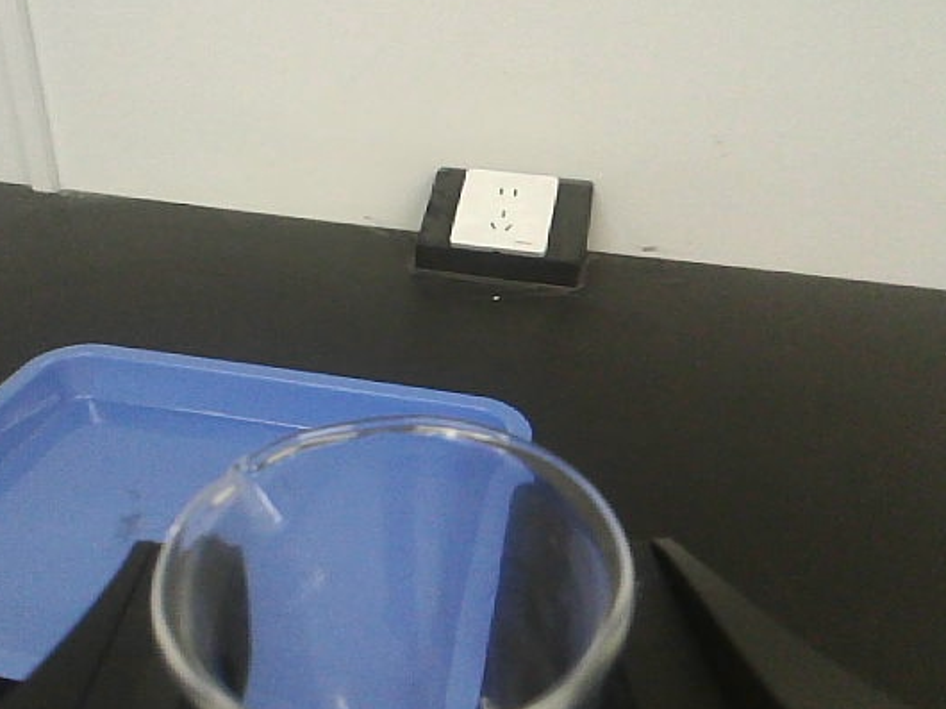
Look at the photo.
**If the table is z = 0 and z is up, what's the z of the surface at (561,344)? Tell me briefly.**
It's 0.0 cm up.

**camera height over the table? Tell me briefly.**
The camera is at 32.0 cm.

